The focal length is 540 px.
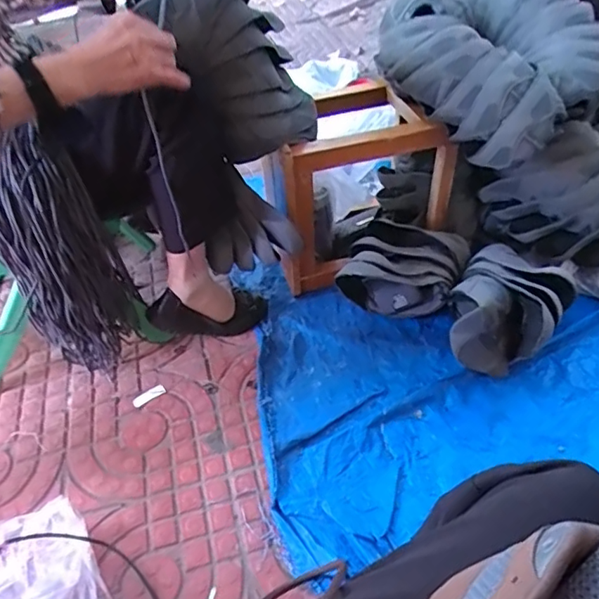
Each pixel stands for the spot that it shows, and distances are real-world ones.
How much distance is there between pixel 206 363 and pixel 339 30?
5.297 feet

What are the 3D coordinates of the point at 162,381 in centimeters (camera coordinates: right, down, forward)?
(-23.7, 14.1, 93.5)

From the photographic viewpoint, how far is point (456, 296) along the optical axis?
91.0cm

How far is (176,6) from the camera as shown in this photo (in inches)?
28.49

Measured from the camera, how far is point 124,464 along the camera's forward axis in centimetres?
82.9

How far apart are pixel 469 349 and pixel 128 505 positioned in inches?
22.47

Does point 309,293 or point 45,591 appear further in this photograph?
point 309,293

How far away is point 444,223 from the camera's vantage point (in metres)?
1.054

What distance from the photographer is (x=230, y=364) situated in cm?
95.3

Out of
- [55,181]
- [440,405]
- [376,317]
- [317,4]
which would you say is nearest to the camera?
[55,181]

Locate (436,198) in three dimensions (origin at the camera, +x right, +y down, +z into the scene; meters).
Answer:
(0.257, -0.189, 1.012)

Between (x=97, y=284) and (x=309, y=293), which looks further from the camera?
(x=309, y=293)

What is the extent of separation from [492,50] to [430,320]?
0.453 metres

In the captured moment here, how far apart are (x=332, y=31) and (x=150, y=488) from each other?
72.31 inches

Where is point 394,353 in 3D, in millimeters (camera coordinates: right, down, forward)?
(165, 94, 947)

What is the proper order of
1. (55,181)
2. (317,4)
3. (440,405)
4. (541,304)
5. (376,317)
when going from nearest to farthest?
1. (55,181)
2. (541,304)
3. (440,405)
4. (376,317)
5. (317,4)

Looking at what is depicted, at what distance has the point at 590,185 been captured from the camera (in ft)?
3.017

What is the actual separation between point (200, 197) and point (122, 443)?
0.405 meters

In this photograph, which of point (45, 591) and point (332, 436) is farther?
point (332, 436)

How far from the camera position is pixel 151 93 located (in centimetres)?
68.8

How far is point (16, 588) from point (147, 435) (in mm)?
259

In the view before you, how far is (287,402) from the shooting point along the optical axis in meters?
0.889

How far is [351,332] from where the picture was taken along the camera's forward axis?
0.996m
